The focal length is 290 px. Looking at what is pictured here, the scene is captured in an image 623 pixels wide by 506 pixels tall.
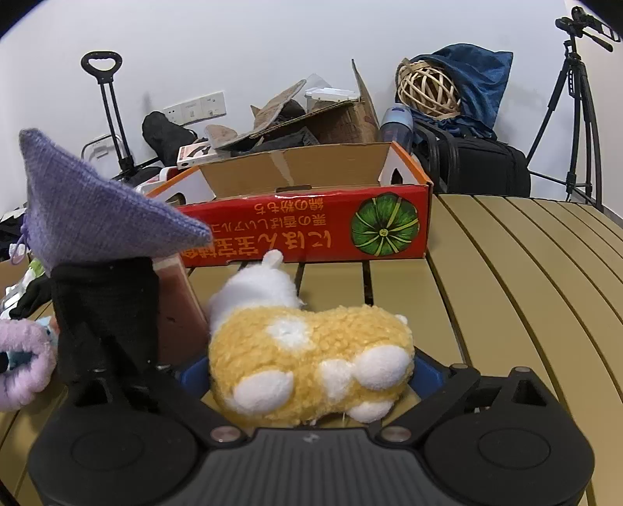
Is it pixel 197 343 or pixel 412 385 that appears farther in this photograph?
pixel 197 343

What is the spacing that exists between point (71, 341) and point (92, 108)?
136.7 centimetres

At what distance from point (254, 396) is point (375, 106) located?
97.9cm

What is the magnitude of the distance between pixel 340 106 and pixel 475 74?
452mm

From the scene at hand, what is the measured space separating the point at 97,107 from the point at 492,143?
57.69 inches

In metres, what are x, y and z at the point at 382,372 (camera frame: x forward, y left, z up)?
(0.103, -0.026, -0.034)

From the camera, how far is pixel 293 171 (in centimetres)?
44.2

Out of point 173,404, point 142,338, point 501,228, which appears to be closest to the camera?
point 173,404

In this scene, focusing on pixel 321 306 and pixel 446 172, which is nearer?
pixel 321 306

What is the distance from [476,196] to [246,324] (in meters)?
0.410

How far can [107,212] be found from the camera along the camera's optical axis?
0.277ft

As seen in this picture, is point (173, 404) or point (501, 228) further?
point (501, 228)

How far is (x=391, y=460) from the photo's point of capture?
4.8cm

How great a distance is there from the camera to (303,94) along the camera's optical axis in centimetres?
60.2

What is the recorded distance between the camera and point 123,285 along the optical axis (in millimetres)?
119

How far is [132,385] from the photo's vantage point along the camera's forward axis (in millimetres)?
76

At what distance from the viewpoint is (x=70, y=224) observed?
3.26 inches

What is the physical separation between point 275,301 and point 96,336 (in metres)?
0.097

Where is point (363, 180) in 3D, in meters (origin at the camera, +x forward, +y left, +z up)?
(0.436, -0.079, 0.161)

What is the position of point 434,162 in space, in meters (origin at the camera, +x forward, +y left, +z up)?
(0.384, -0.184, 0.179)

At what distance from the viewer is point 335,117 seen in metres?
0.526

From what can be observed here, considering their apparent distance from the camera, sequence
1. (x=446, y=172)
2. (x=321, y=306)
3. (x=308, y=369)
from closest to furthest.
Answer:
(x=308, y=369)
(x=321, y=306)
(x=446, y=172)

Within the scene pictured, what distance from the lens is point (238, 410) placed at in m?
0.098
